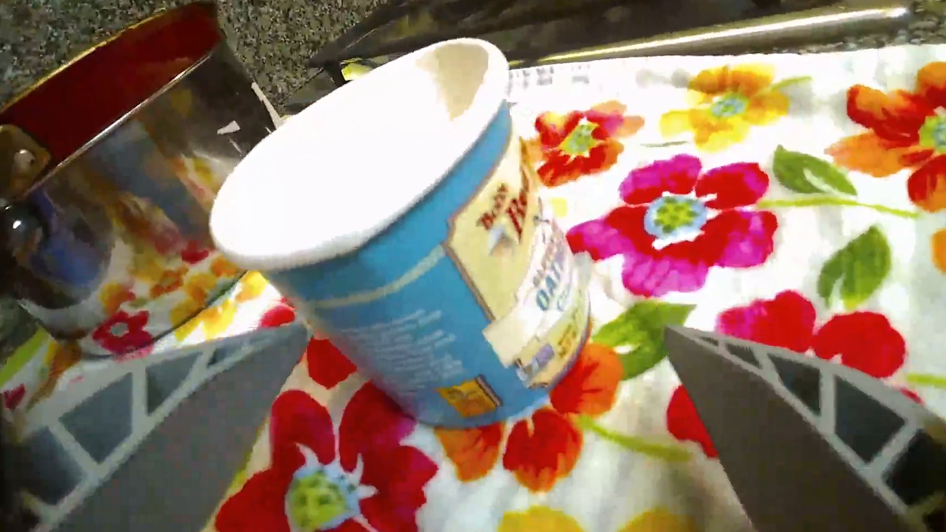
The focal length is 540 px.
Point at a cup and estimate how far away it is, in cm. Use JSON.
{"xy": [392, 206], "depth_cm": 9.9}
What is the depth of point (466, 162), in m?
0.110
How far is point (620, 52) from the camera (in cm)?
29.2
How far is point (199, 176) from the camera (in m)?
0.259
